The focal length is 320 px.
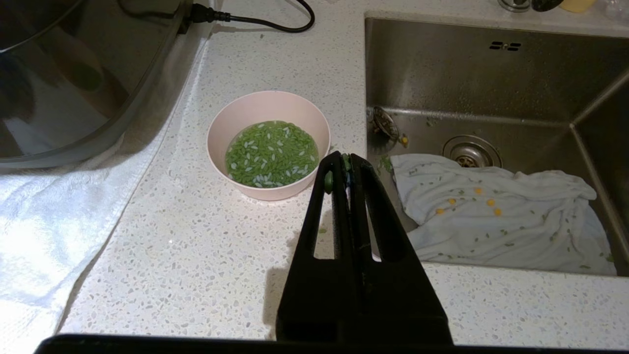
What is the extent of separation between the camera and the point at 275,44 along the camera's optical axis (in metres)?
0.447

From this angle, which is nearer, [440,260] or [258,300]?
[258,300]

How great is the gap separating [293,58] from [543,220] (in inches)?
20.11

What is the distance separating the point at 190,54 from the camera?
434 mm

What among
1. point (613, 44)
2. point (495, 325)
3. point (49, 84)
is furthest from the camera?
point (613, 44)

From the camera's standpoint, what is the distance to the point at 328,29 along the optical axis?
0.463 meters

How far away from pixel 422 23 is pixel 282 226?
1.291 ft

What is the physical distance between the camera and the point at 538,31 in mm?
497

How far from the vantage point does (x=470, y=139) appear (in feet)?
2.065

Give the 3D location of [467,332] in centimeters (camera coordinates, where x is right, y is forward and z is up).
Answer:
(13.1, 27.3, -13.5)

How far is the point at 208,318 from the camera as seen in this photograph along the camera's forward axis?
0.284 metres

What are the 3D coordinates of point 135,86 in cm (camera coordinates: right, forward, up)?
(-16.6, 28.8, 8.3)

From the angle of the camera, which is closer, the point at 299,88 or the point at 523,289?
the point at 523,289

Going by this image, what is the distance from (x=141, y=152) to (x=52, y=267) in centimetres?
14.4

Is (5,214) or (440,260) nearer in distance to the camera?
(5,214)

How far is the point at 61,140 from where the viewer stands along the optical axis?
24.5 cm

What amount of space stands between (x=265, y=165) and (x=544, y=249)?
1.680 ft

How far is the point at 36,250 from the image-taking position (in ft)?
1.017

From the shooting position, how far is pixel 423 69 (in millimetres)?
564

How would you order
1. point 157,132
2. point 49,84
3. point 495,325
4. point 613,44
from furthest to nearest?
point 613,44 > point 157,132 > point 495,325 > point 49,84

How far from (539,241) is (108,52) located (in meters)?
0.659

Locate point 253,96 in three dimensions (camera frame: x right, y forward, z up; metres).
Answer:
(-0.067, 0.338, 0.086)

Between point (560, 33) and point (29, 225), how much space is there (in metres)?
0.757
